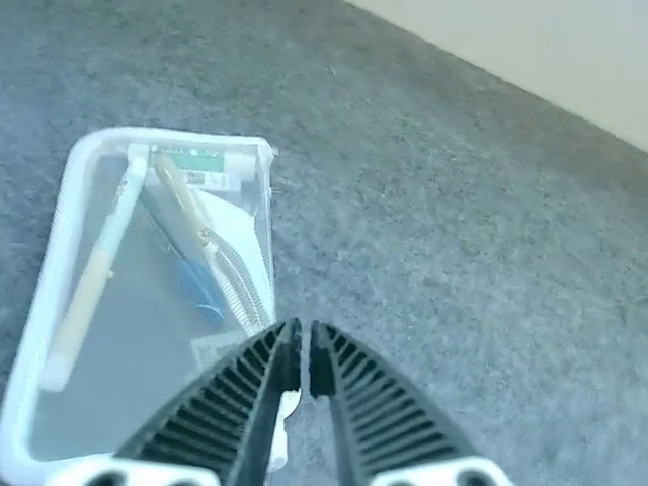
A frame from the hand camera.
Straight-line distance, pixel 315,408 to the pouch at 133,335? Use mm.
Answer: 108
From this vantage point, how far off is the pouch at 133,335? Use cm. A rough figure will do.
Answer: 25
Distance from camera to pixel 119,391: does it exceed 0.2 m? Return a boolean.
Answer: True
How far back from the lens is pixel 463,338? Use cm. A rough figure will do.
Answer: 30
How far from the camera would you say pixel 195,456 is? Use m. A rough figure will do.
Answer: 0.08
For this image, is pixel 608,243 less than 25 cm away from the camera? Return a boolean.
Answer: False
